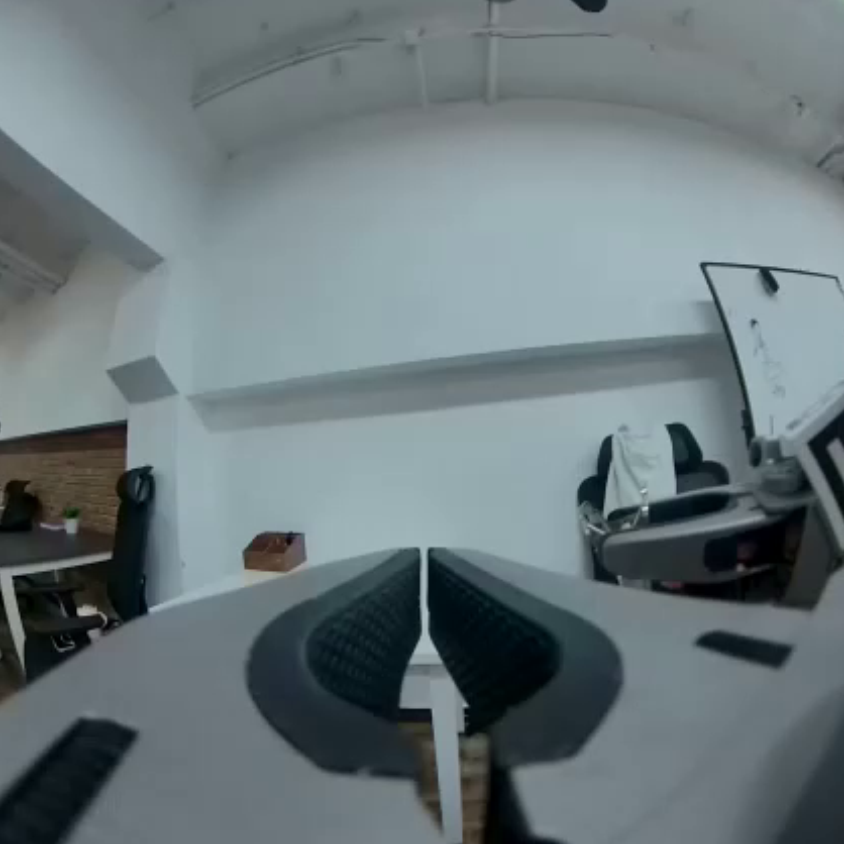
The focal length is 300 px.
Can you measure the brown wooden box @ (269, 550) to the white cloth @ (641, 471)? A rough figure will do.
about 135cm

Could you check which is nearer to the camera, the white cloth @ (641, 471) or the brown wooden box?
the white cloth

